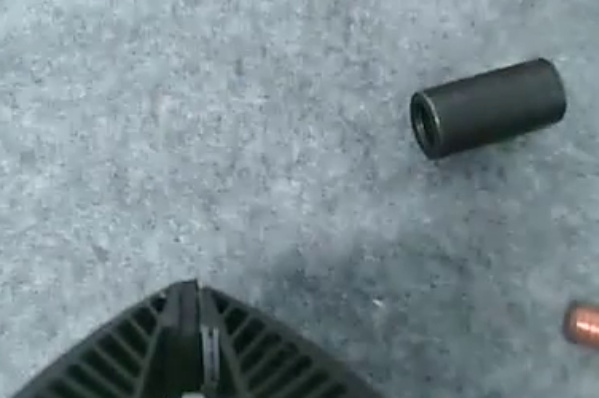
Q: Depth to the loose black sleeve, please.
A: 175 millimeters
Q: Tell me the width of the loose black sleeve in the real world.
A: 18 millimeters
